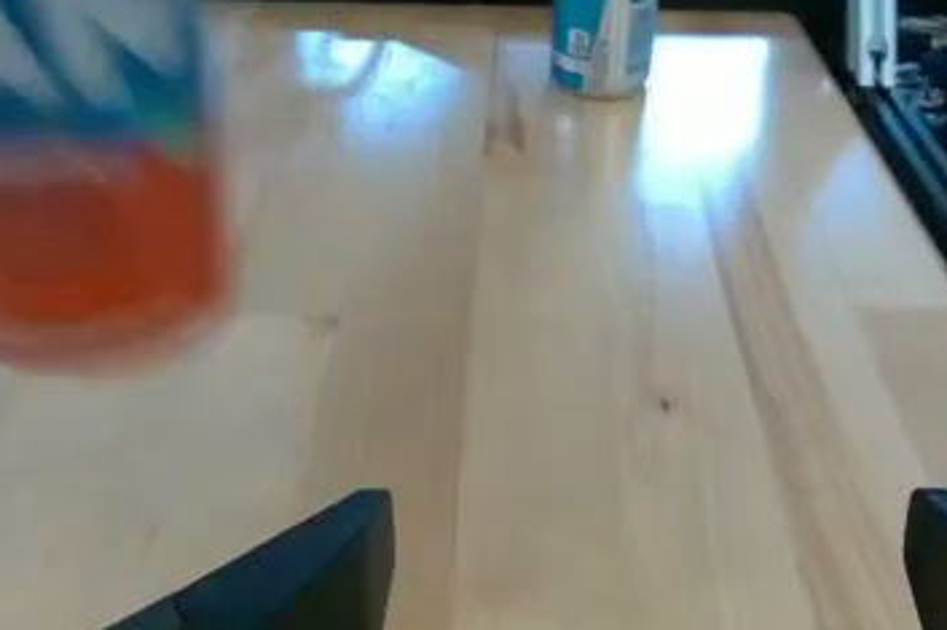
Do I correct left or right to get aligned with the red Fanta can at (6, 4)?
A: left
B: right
A
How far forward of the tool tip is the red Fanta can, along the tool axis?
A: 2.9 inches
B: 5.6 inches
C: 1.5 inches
C
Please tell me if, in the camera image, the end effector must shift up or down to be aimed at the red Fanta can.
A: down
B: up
B
